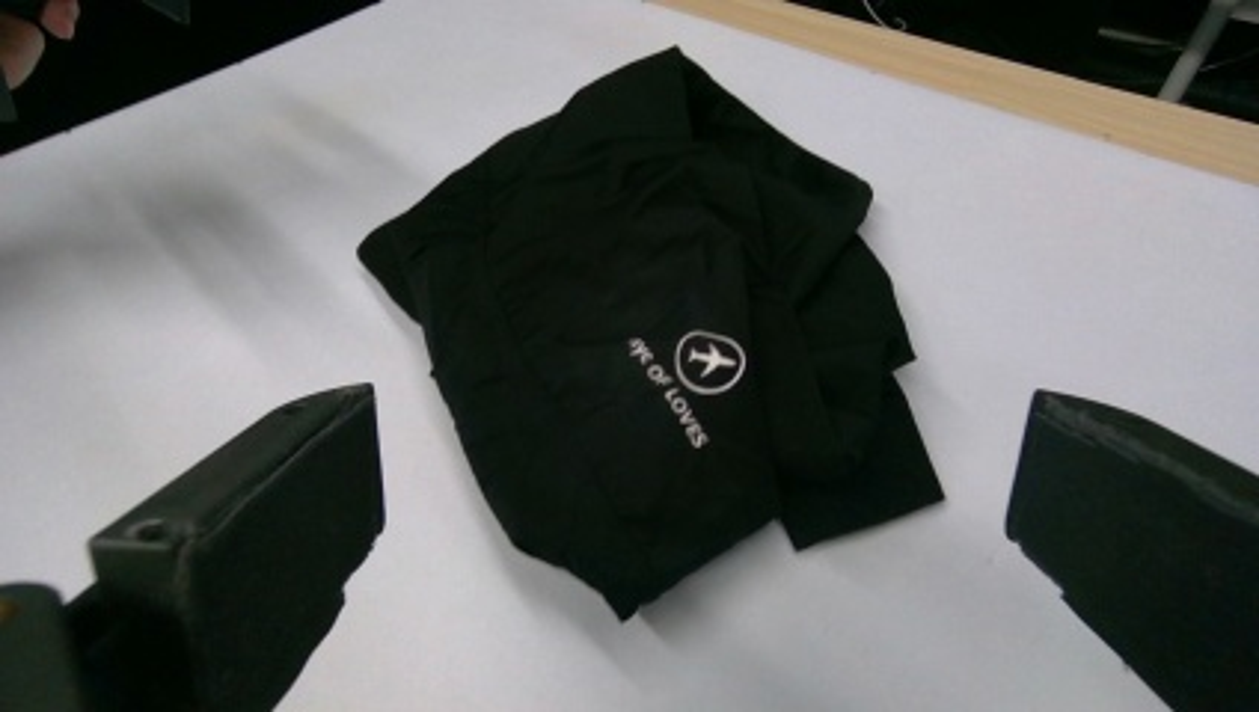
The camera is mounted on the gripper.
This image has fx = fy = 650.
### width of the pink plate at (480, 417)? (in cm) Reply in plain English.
I don't see any pink plate in this image.

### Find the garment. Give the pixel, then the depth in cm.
(654, 312), 22.2 cm

